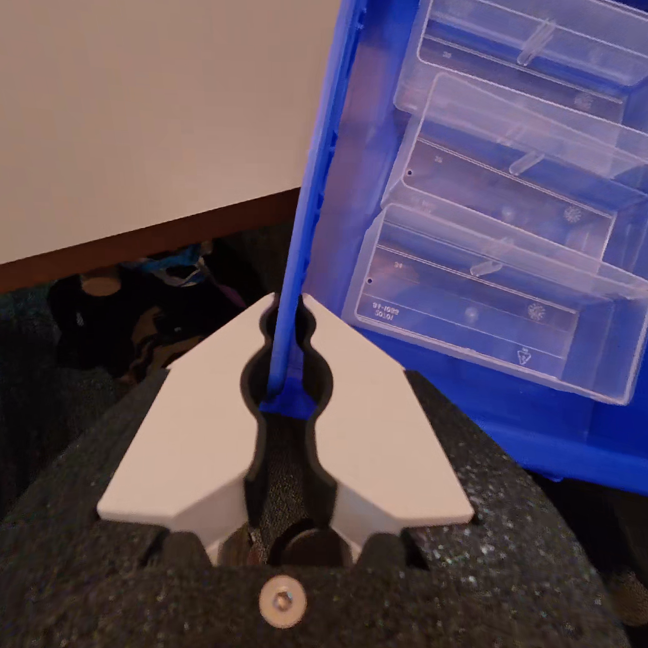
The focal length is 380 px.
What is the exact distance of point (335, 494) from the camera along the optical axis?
0.227 feet

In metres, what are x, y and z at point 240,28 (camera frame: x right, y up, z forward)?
(-0.053, 0.178, 0.236)

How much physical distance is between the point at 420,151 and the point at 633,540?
0.251 m

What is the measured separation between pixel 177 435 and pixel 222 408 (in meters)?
0.011

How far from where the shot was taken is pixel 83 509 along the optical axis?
0.060m

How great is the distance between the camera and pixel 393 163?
0.702 feet

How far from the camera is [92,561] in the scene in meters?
0.053

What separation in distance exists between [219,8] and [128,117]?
92mm

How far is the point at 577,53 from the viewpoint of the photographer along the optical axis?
0.745 ft

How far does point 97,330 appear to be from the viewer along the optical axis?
18.39 inches

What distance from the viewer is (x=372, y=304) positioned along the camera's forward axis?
0.657ft

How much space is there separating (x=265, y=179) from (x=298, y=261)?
4.47 inches

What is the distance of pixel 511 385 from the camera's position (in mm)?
214

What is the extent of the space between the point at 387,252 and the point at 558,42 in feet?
0.474

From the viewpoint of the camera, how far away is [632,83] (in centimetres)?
23.6

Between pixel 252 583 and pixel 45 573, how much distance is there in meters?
0.031

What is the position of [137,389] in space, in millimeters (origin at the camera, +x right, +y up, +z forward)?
(-44, -16, 85)

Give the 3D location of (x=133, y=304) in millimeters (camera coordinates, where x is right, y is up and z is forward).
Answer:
(-241, 24, 457)
